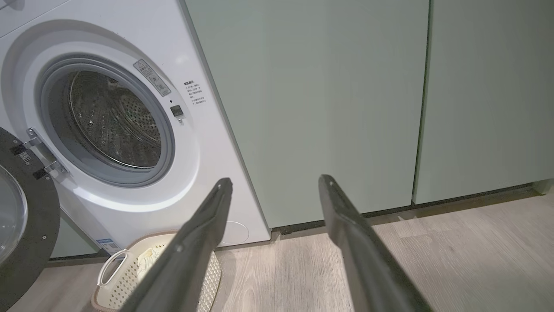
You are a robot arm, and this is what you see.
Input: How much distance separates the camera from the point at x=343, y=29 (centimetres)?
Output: ~36.8 centimetres
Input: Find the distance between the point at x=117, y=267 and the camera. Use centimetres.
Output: ~58.7 centimetres
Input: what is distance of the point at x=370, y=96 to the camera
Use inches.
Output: ~17.0 inches
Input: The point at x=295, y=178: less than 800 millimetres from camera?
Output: yes
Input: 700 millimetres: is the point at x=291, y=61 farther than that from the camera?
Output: no
